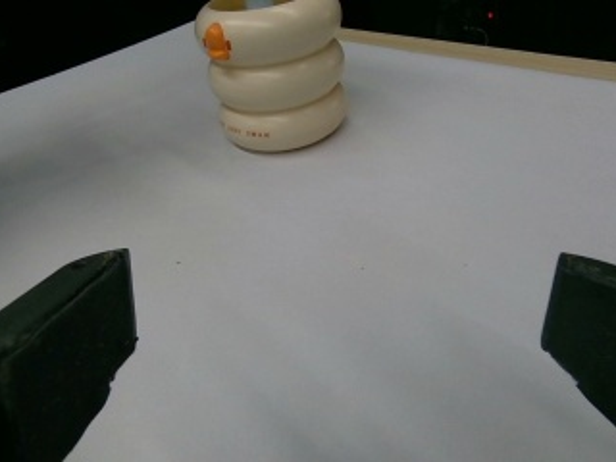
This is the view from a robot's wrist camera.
> Say the depth of the spot at (278, 68). [inches] Just the number.
10.8
> Checking: how far is the spot at (516, 179) from my camera right now in inches? Just the number.
10.2
> camera to the spot at (62, 280) distance pls
[inches] Just the number.
2.9
